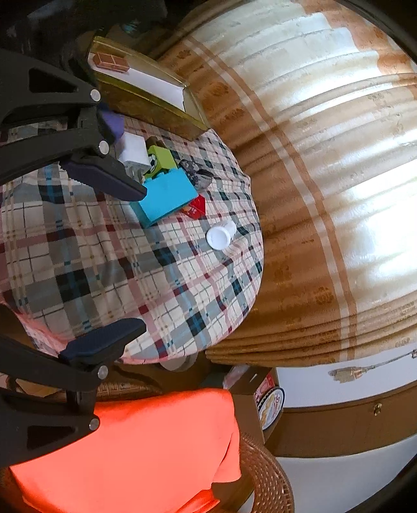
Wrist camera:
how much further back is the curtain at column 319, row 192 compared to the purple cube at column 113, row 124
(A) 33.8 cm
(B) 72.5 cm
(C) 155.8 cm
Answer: (A)
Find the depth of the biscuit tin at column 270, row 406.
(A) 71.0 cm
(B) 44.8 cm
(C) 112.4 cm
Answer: (A)
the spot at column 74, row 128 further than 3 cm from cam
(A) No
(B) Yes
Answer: (B)
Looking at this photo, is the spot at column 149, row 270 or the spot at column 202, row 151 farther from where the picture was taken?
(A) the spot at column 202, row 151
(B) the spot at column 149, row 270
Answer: (A)
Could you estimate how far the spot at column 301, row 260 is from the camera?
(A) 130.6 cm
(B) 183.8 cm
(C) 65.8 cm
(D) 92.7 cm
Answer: (C)
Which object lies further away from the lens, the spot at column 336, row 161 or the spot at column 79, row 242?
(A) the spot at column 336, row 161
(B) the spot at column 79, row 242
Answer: (A)
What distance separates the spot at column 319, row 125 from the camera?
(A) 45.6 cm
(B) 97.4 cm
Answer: (A)
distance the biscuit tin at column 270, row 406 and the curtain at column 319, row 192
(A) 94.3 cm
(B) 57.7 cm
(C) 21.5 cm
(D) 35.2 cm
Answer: (A)
